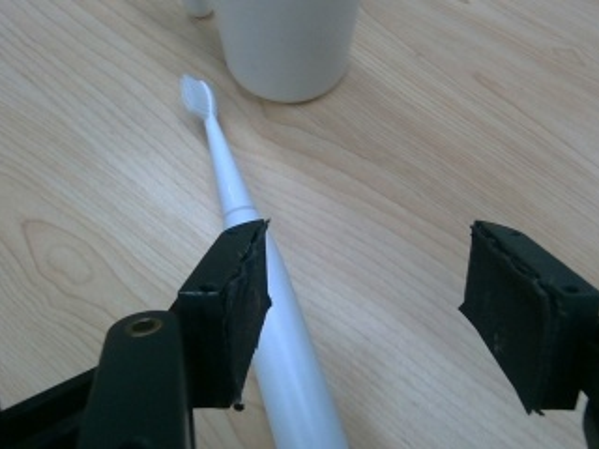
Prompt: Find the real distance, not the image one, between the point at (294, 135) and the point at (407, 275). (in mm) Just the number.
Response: 95

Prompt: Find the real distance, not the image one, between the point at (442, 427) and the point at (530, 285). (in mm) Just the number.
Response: 119

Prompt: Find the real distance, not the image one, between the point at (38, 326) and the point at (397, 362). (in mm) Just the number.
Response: 154

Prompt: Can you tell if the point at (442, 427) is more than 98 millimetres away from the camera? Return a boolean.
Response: true

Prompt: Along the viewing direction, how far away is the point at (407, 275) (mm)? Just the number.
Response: 189

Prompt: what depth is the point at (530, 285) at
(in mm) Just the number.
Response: 71

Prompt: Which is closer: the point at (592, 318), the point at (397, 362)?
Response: point at (592, 318)

